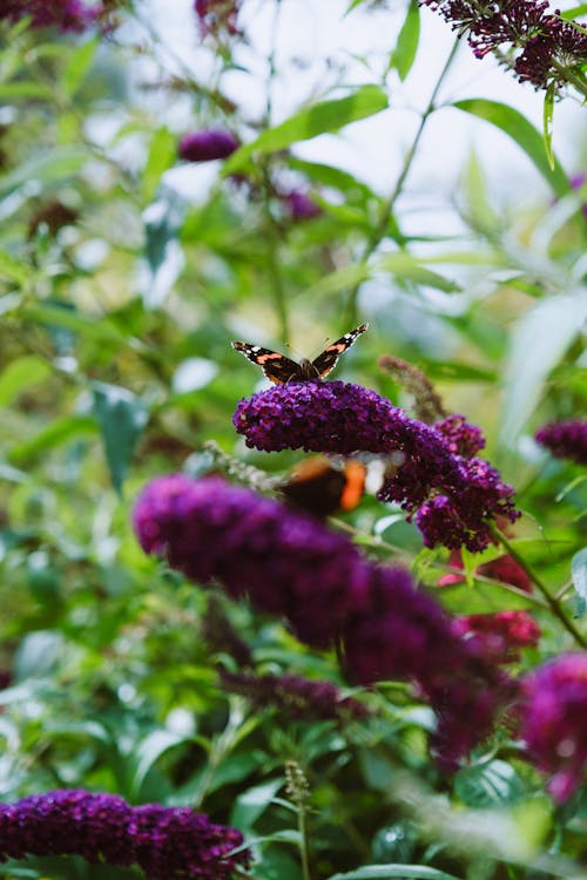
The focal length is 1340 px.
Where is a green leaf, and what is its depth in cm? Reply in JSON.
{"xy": [312, 123], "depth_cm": 58.9}
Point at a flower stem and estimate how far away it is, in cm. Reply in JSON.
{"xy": [396, 189], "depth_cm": 66.0}
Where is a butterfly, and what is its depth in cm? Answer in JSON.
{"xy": [292, 367], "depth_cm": 54.6}
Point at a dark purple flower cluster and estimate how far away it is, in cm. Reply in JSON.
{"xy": [324, 594], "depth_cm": 41.7}
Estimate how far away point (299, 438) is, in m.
0.48
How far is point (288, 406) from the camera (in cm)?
47.4
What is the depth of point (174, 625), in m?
0.77
